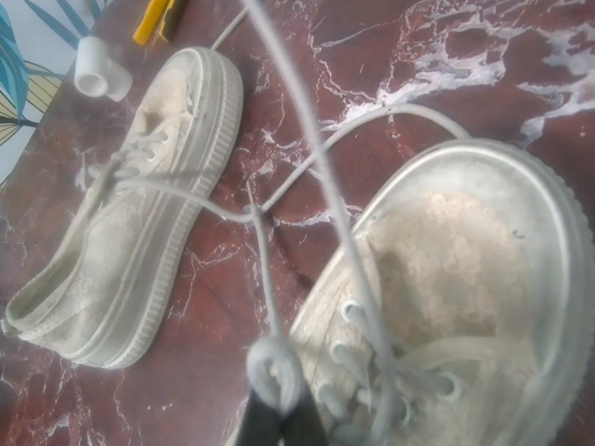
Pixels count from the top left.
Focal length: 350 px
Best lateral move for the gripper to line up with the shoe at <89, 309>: left.
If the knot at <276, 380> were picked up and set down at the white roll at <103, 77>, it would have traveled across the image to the left.
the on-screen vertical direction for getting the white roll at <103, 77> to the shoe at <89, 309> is down
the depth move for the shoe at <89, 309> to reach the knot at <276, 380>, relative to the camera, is closer
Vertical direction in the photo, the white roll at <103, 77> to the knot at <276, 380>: down.
